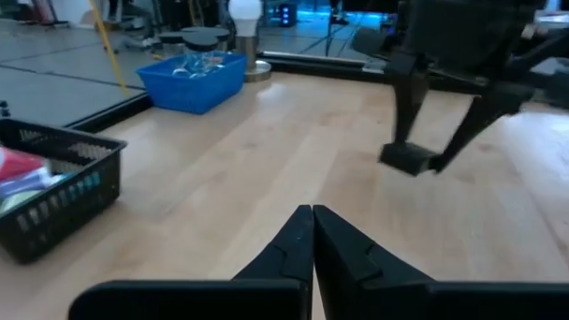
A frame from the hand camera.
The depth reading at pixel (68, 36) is 4.99 meters.
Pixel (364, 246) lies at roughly 0.07 meters from the camera.
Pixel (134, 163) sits 0.32 meters from the camera.
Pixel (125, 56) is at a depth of 3.93 meters.
